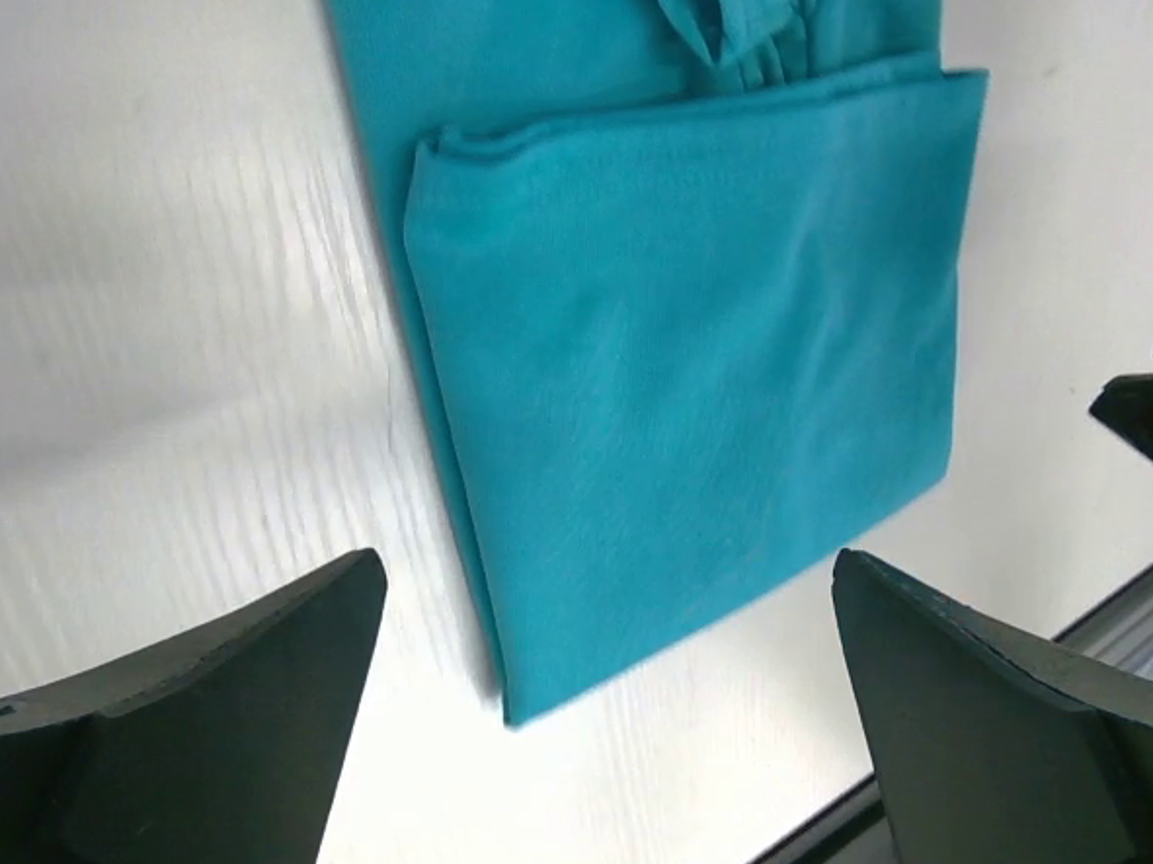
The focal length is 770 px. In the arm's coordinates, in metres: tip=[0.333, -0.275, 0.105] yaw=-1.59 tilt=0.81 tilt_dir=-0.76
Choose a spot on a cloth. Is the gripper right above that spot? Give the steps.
Cloth: at (672, 219)
Where the gripper would land: (415, 468)
Gap right in the picture ≈ 0.082 m
Gap up in the picture ≈ 0.067 m
Picture right, in the arm's axes = (cos(yaw), sin(yaw)) = (cos(-1.59), sin(-1.59)) = (-0.019, -1.000)
Picture up, in the arm's axes = (-sin(yaw), cos(yaw)) = (1.000, -0.019)
Move = gap right × picture right + gap up × picture up = 0.082 × (-0.019, -1.000) + 0.067 × (1.000, -0.019) = (0.065, -0.083) m
Goal = tip + move = (0.333, -0.275) + (0.065, -0.083) = (0.398, -0.358) m
Distance to move = √(0.065² + (-0.083)²) = 0.105 m
Lined up (within 0.02 m)? 0.105 ≥ 0.02, so no
